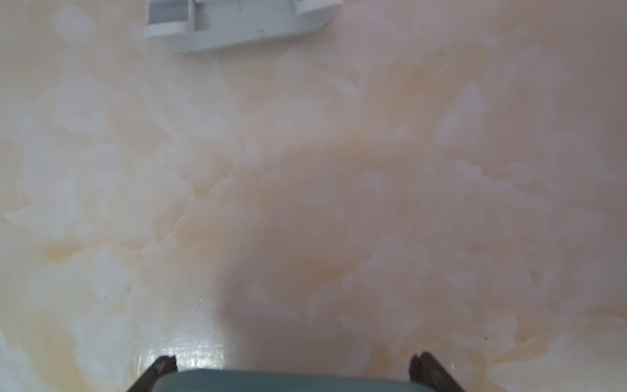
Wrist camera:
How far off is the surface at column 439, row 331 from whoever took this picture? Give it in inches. 4.7 in
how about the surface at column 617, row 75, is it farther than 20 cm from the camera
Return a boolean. False
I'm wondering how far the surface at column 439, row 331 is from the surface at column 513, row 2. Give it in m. 0.115 m
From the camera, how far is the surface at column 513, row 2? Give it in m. 0.118 m
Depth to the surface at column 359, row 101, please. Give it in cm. 11.8 cm
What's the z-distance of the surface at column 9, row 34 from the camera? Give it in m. 0.117 m
